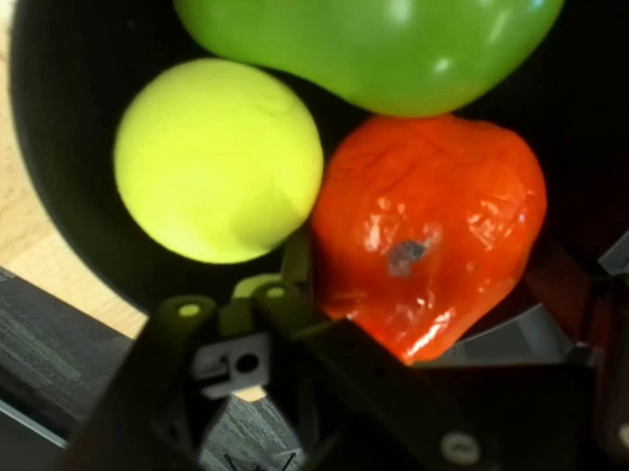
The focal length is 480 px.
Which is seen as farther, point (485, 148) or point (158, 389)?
point (485, 148)

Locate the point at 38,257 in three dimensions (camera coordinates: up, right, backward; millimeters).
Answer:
(-9, -115, -212)

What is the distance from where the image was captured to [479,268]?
131 mm

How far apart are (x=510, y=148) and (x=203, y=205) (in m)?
0.087

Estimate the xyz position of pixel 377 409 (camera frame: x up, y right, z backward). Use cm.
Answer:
(-2.8, 1.0, -7.6)

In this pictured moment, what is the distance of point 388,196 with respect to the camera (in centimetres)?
13.3

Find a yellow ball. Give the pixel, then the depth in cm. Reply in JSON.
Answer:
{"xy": [216, 164], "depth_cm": 12.8}

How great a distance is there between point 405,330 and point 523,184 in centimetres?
5.4

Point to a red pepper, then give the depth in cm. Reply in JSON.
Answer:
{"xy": [432, 183], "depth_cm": 13.1}

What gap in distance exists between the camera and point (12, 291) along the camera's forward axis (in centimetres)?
131.1

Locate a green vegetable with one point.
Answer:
[380, 52]

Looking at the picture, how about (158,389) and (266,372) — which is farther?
(266,372)

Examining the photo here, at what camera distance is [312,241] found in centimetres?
15.2

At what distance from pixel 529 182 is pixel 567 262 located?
26mm

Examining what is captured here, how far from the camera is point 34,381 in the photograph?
1.539m

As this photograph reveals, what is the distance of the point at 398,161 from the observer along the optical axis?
13.7 cm

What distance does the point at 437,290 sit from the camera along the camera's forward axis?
0.135 metres

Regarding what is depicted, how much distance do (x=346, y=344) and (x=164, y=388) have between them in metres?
0.034

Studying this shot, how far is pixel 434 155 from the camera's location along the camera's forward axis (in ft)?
0.441

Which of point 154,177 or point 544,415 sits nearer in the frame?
point 544,415
